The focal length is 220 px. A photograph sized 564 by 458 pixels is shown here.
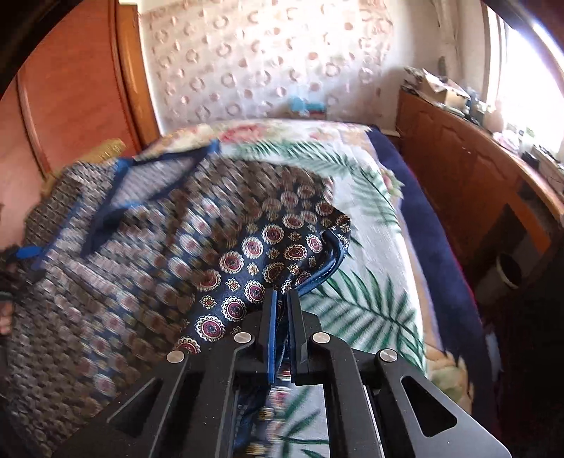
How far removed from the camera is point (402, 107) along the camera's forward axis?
143.7 cm

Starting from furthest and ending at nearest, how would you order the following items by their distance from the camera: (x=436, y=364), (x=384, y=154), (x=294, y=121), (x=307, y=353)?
(x=294, y=121) > (x=384, y=154) > (x=436, y=364) > (x=307, y=353)

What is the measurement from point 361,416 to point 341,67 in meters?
2.07

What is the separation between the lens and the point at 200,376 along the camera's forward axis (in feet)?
0.20

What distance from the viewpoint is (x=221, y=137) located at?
3.524ft

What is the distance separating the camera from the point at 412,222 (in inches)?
23.95

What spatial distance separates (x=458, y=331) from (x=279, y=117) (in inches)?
78.66

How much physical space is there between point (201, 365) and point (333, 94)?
2058mm

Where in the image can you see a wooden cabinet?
[469, 183]

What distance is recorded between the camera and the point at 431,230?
22.79 inches

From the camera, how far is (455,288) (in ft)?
1.41

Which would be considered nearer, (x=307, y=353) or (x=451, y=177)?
(x=307, y=353)

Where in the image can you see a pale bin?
(508,275)

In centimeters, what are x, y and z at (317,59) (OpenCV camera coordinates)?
(29.6, -151.3, 135.0)

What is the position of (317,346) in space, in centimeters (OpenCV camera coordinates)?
(1.3, 3.9, 7.3)

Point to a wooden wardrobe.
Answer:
[81, 92]

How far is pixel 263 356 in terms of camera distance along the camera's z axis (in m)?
0.07

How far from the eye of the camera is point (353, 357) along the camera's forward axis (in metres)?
0.07

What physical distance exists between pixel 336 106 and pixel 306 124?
0.77m

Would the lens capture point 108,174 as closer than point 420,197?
Yes
